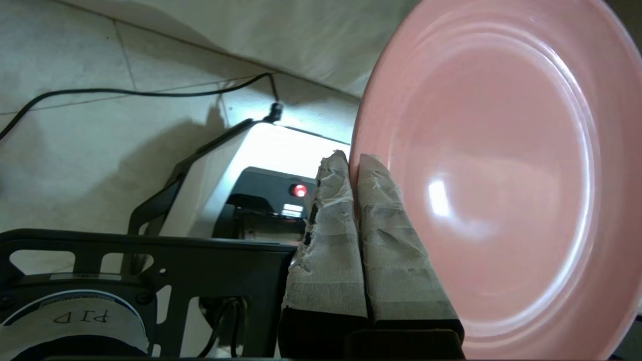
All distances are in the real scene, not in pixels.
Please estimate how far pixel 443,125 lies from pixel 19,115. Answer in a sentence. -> Measured in 3D, the distance from pixel 443,125 to pixel 19,115 is 82.6 cm.
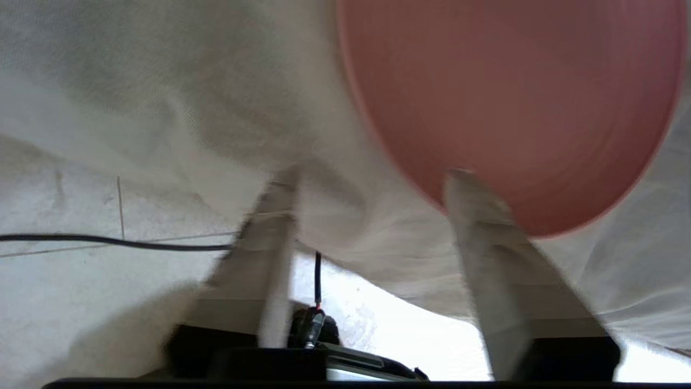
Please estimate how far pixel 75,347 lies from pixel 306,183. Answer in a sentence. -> Measured in 3D, the distance from pixel 75,347 to pixel 306,183 is 56.9 cm.
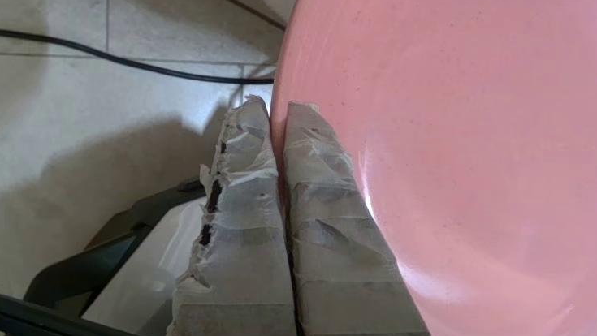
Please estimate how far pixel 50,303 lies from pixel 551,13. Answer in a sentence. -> Measured in 3D, the distance from pixel 50,303 to pixel 551,13 is 45.0 cm.
